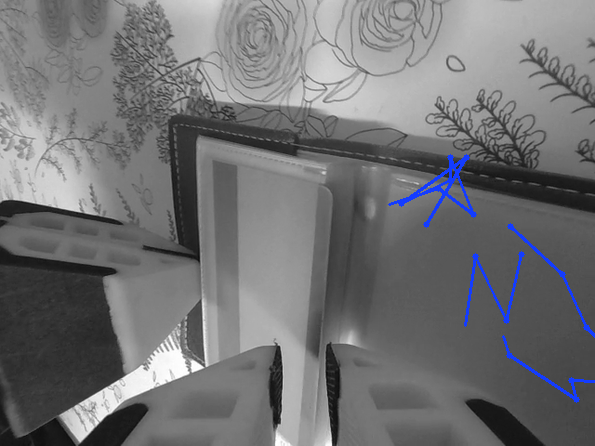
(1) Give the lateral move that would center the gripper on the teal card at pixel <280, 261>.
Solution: Lining my fingers up with the teal card at pixel <280, 261> takes a sideways move of 0.7 centimetres to the left.
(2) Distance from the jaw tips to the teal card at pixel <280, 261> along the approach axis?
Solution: The fingertips would draw even with the teal card at pixel <280, 261> after a forward move of 1.9 centimetres.
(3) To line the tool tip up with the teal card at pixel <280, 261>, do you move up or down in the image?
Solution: The gripper, to aim squarely at the teal card at pixel <280, 261>, must move in the image up.
